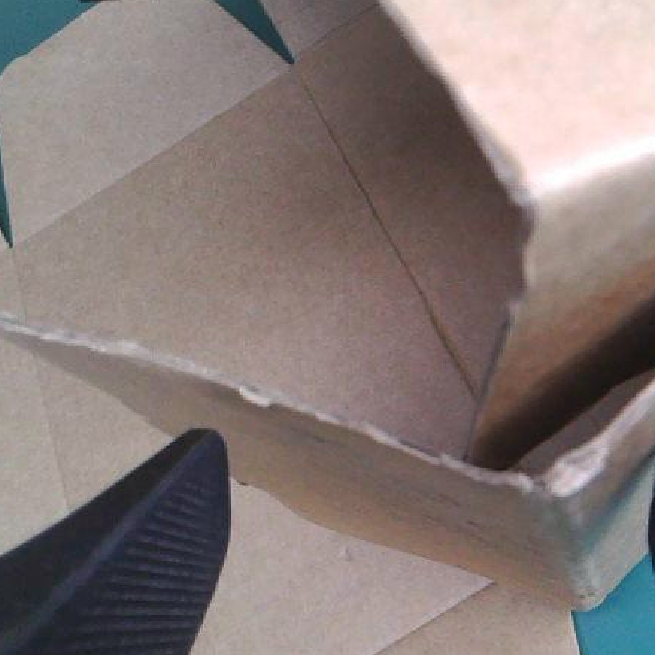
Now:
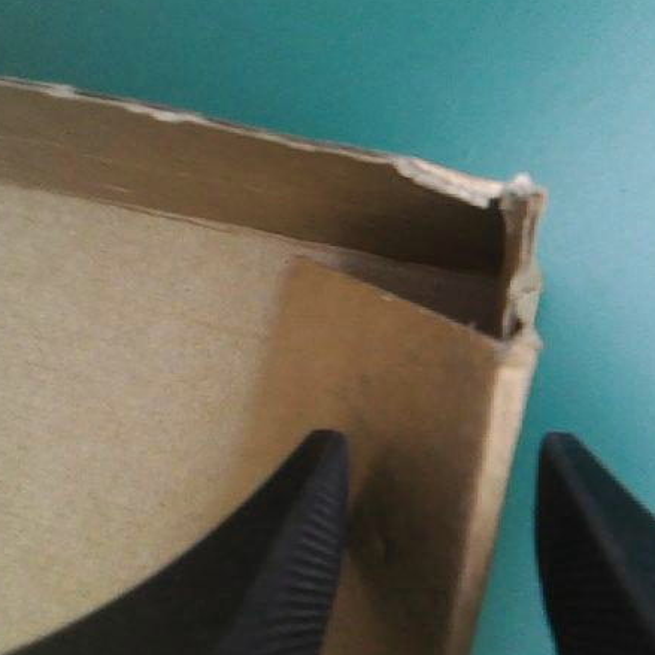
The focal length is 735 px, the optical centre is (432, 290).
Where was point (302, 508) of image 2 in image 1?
on the gripper
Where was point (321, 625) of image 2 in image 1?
on the gripper
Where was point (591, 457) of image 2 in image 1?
on the gripper
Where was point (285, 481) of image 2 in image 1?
on the gripper
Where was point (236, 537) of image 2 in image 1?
on the gripper
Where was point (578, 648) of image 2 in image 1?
on the gripper
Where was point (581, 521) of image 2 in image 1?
on the gripper
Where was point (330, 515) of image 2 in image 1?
on the gripper
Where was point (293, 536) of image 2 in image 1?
on the gripper
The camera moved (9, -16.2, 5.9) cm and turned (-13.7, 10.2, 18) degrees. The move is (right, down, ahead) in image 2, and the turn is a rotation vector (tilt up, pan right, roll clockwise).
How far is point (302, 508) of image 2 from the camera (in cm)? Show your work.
Same point in image 1: it moves with the camera, so can't triangulate
Depth ≈ 9.2 cm
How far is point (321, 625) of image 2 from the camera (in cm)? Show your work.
Same point in image 1: it moves with the camera, so can't triangulate
Depth ≈ 10.5 cm
